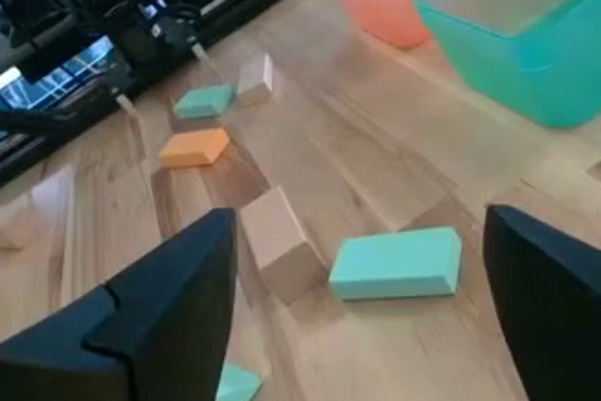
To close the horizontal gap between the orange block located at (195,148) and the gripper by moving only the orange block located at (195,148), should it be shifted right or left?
right
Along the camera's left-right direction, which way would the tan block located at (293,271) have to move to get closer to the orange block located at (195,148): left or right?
left
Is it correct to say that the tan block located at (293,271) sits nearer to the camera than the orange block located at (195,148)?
yes
